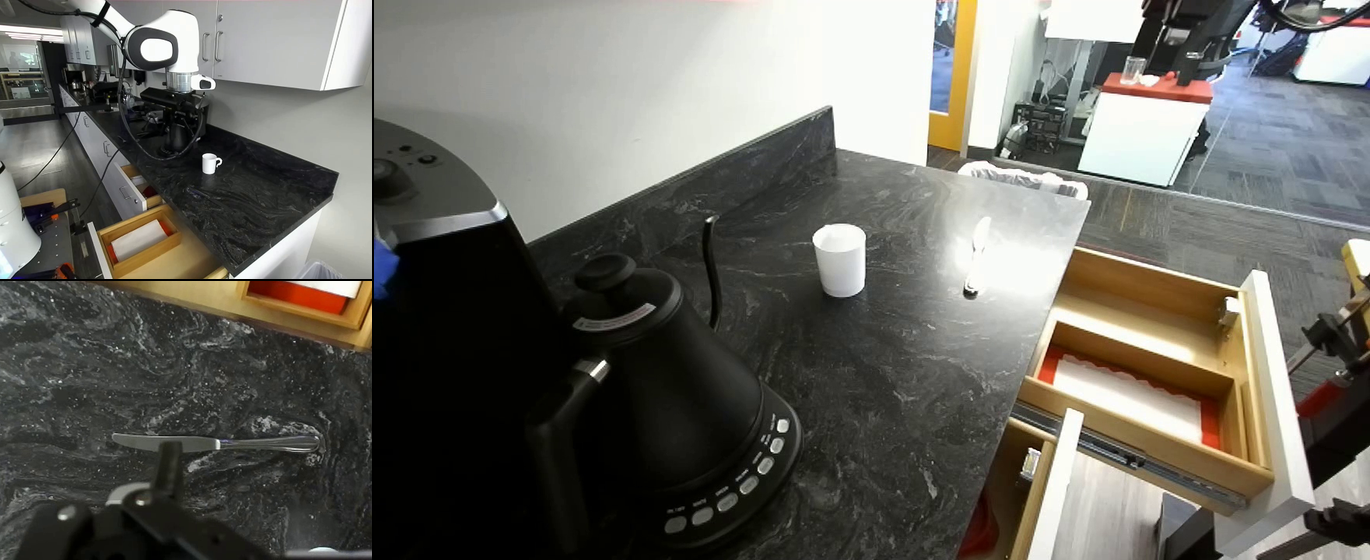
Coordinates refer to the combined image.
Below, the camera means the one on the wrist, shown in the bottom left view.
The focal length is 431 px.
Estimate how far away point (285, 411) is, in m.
0.47
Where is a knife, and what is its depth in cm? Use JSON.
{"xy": [273, 443], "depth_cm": 47.8}
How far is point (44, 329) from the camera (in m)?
0.42
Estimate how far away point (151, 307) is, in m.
0.41
